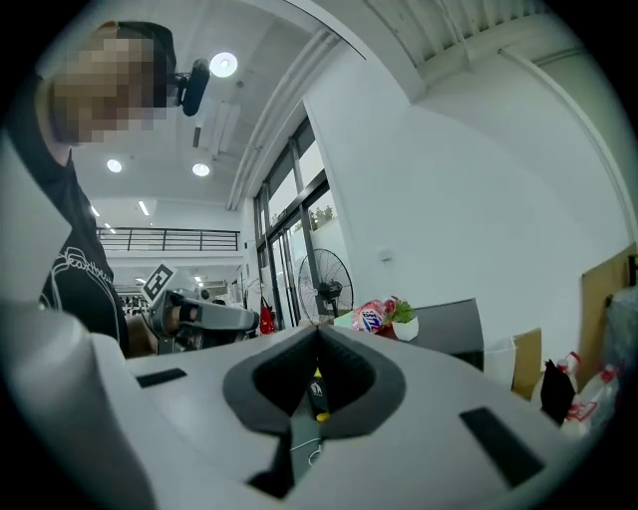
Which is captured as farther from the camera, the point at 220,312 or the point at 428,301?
the point at 428,301

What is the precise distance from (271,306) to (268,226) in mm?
2008

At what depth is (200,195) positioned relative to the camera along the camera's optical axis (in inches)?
168.20

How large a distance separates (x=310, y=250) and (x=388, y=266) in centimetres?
143.1

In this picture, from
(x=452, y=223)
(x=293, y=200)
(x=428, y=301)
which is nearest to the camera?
(x=452, y=223)

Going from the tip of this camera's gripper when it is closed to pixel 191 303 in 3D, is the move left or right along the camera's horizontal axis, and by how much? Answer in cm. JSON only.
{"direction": "left", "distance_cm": 14.8}

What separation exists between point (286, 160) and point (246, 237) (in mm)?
2462

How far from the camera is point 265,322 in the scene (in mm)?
2945

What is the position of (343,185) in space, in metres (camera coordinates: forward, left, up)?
(1.532, -0.272, 0.717)

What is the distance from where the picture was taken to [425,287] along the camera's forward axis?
3.118ft

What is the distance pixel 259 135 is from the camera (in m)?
2.98

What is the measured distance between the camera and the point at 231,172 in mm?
4030

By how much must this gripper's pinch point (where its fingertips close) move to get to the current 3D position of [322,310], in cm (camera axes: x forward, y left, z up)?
(214.3, -7.5, -84.5)

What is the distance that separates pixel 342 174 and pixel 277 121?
276.0cm

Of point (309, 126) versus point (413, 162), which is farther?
point (309, 126)

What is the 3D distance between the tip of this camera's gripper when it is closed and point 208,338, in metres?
0.16

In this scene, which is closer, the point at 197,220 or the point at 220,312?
the point at 220,312

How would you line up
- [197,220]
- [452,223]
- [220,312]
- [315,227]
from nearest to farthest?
[220,312], [452,223], [315,227], [197,220]

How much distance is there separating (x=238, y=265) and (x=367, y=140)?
5.01 meters

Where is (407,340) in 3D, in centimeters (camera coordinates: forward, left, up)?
(41.9, -29.7, -29.3)

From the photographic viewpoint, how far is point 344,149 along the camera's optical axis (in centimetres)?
150.5

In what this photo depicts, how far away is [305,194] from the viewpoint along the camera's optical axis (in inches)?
96.86

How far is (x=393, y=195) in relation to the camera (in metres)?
1.13

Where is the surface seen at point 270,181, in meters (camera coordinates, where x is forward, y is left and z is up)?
(3.914, 1.330, 1.987)

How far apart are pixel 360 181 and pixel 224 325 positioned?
1.54 metres

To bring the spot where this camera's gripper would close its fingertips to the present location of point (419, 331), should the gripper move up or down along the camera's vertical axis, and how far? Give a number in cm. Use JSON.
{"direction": "down", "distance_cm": 23.8}

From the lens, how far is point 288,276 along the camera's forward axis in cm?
296.2
